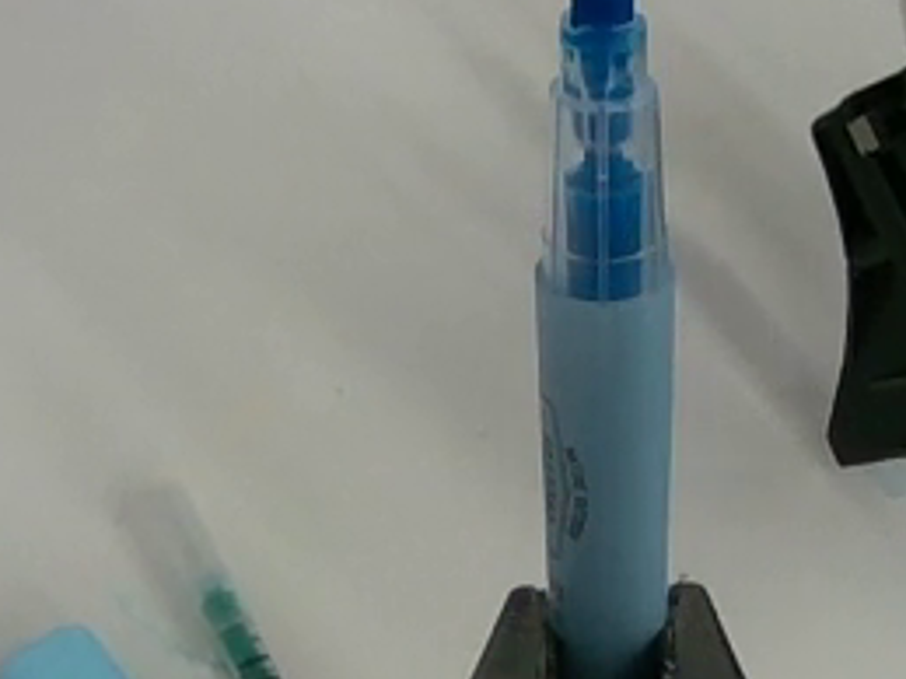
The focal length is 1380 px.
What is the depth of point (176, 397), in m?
0.359
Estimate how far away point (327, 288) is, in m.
0.398
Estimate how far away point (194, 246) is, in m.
0.385
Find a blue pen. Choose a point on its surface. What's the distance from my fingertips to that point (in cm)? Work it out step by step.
Where the fingertips would meet: pixel (609, 619), depth ≈ 14.9 cm
Blue pen: pixel (599, 281), depth ≈ 10.2 cm
Forward = object depth − fingertip depth = 10.2 − 14.9 = -4.7 cm
Right of the fingertips ≈ 0.0 cm
Down from the fingertips ≈ -3.1 cm
Total distance = √(forward² + right² + down²) = √((-4.7)² + 0.0² + (-3.1)²) = 5.6 cm
